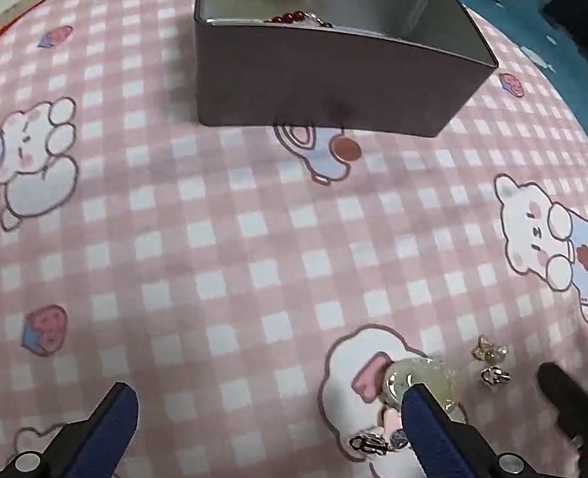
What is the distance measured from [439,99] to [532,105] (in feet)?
0.516

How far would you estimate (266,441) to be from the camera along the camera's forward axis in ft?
0.451

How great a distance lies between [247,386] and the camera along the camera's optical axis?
144 mm

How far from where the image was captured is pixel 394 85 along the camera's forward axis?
164 mm

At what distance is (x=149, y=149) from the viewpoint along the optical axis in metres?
0.172

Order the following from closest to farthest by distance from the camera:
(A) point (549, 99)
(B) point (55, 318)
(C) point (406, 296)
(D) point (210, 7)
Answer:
(B) point (55, 318)
(C) point (406, 296)
(D) point (210, 7)
(A) point (549, 99)

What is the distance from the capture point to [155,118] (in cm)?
17.9

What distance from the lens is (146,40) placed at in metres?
0.198

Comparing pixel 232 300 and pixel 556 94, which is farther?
pixel 556 94

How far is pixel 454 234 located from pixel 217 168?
0.129 m

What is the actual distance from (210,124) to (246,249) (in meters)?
0.070

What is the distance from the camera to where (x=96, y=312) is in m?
0.142

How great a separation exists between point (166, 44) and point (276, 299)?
172mm

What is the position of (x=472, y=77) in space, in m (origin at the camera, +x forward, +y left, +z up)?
(0.156, -0.089, 0.083)

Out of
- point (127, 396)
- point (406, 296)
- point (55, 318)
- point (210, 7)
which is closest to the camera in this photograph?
point (127, 396)

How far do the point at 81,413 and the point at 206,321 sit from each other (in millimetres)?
70

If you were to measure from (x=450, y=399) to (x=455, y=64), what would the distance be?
0.158 metres

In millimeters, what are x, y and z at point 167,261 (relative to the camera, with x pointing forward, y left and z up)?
(155, 56, -9)

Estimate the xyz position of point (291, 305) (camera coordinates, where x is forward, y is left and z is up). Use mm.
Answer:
(160, 1, -29)

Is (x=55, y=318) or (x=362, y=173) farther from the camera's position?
(x=362, y=173)

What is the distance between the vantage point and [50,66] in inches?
7.12

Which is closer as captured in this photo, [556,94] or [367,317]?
[367,317]

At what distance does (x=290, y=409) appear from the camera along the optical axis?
144mm
